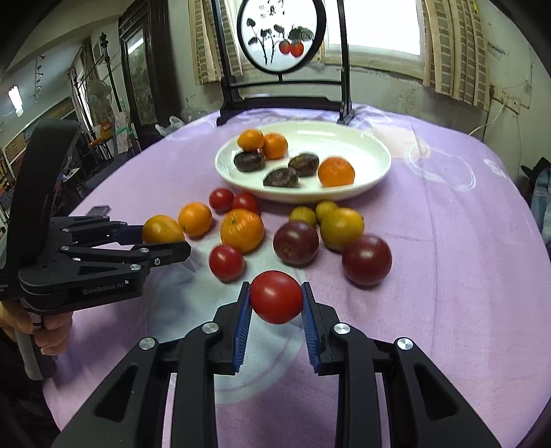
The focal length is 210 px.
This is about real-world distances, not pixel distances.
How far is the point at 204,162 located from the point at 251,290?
12.49 inches

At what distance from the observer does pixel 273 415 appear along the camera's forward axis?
4.04 inches

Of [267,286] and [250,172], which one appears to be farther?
[250,172]

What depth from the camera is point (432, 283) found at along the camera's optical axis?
0.15 m

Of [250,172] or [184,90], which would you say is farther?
[184,90]

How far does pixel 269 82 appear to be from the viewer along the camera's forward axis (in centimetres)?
44.7

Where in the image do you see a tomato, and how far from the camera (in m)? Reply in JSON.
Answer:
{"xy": [276, 296], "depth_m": 0.102}

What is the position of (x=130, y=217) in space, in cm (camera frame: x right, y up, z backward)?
(-22.8, 2.6, -27.3)

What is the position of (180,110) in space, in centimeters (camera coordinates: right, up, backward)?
(-76.8, 99.4, -136.0)

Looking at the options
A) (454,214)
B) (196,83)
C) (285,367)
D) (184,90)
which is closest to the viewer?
(285,367)

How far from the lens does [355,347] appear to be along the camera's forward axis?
63 mm

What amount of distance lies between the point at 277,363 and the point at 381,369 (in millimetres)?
90

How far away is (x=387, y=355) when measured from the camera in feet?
0.20

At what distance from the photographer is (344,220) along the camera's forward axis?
17.7 cm

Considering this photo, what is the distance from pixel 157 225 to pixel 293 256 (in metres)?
0.12

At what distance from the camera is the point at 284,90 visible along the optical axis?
1.00 m

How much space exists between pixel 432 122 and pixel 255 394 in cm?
120.2

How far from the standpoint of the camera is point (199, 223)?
0.21 meters
